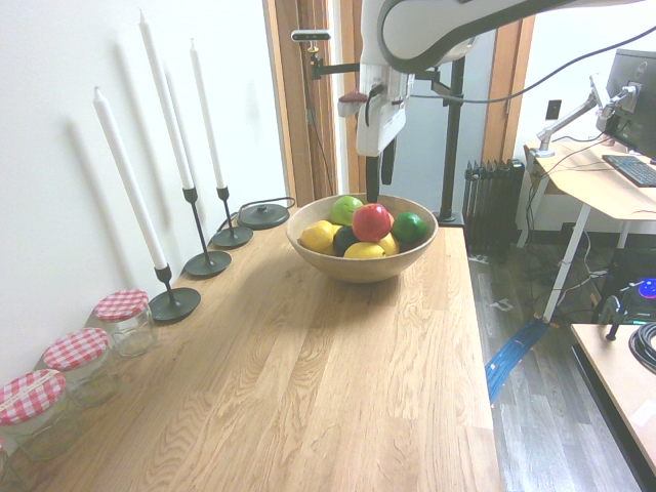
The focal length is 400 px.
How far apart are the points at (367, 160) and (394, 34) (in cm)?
21.5
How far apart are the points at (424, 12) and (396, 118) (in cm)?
23.5
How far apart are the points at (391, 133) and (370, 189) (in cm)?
9.8
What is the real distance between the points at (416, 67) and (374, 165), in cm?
19.2
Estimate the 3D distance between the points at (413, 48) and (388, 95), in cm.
14.2
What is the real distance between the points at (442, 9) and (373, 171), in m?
0.269
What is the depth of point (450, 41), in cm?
47.0
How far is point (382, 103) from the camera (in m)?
0.605
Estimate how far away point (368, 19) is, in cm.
58.7
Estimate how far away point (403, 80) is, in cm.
61.9
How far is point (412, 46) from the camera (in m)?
0.483
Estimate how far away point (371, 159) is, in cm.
66.5
